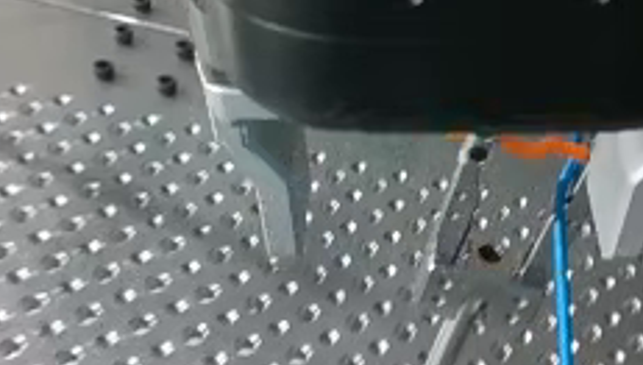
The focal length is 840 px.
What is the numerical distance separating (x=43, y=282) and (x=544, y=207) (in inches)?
8.61

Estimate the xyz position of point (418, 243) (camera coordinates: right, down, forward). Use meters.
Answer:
(0.041, 0.026, 0.355)

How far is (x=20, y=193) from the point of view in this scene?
13.97 inches

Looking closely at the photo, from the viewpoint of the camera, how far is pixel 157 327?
319mm

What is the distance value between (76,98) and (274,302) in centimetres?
14.6

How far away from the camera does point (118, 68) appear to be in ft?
1.389

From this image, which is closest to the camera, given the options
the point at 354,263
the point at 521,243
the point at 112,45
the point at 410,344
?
the point at 410,344

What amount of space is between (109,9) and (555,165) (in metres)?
0.244

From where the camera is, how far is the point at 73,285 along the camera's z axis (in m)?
0.328

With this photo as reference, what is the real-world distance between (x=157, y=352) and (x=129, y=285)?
0.032 m

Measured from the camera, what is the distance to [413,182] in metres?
0.377

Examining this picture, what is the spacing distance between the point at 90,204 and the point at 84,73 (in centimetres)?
8.9

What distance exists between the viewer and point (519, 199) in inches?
15.30

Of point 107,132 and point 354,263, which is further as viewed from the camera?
point 107,132

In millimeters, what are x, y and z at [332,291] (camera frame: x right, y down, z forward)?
(4, 43, 335)

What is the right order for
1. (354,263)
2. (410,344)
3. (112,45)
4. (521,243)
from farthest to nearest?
(112,45) → (521,243) → (354,263) → (410,344)

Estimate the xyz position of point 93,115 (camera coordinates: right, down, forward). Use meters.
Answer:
(-0.104, -0.030, 0.397)

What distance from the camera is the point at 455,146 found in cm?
39.9

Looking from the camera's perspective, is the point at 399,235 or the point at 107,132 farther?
the point at 107,132

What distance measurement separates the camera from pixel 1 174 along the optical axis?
362mm

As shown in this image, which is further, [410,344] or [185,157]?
[185,157]

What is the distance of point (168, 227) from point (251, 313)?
0.054 m

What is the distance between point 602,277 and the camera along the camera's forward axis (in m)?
0.366
